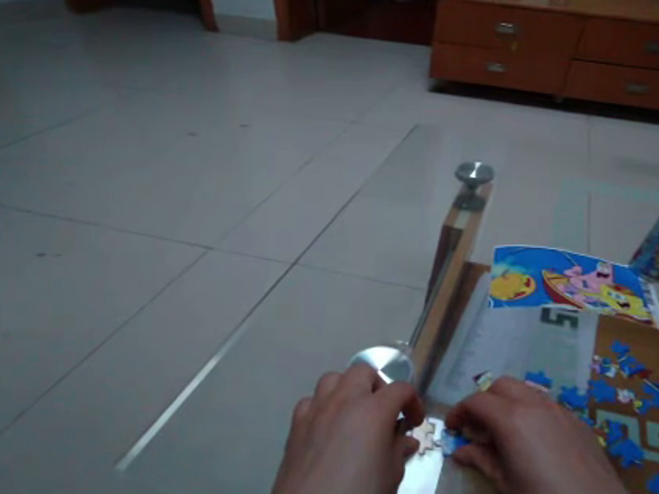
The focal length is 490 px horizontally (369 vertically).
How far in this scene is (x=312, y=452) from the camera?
29.1 cm

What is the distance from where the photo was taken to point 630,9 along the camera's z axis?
4.344 feet

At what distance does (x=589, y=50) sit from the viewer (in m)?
1.31

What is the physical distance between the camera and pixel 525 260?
0.46 meters

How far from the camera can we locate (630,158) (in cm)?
125.2

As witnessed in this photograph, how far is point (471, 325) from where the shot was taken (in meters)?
0.78

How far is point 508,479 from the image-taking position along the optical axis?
276 mm

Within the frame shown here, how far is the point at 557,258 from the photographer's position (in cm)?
45.3
